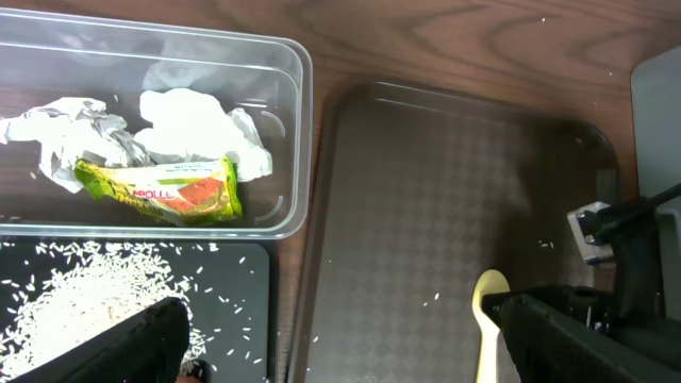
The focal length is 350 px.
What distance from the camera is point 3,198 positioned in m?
0.277

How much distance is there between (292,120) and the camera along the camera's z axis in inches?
12.20

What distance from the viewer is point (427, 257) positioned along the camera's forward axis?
12.62 inches

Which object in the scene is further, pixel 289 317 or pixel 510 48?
pixel 510 48

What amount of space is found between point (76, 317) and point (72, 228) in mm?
73

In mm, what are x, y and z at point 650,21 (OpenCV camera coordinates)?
(360, -200, 403)

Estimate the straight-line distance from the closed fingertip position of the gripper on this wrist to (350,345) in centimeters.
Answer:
22.7

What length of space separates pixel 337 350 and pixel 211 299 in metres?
0.116

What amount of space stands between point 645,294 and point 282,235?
0.227 metres

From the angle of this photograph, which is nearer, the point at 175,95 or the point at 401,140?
the point at 175,95

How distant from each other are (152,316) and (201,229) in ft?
0.542

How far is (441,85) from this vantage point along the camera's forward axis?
350mm

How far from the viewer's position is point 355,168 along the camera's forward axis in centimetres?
32.4

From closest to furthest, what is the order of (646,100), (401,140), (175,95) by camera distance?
1. (175,95)
2. (401,140)
3. (646,100)

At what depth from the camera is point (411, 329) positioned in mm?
309

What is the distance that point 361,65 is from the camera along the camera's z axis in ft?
1.117

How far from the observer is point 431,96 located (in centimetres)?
34.1

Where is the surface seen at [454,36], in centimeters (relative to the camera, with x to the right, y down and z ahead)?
(11.6, -16.3, 36.1)

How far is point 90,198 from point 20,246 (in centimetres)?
6.1

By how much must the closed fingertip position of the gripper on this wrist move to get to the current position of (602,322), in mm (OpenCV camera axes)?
(161, 47, 116)

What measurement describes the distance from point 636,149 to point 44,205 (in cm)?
57.5

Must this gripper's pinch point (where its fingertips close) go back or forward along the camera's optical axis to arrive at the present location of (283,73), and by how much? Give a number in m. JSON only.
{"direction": "forward", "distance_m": 0.162}

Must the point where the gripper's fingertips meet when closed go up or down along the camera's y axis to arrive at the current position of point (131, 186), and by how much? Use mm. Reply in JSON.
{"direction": "up", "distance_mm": 38}

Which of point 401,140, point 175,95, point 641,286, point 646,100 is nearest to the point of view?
point 641,286

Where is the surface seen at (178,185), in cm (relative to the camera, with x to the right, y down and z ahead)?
(-12.5, -0.5, 26.0)

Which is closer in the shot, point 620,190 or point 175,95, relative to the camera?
point 175,95

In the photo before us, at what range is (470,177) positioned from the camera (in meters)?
0.339
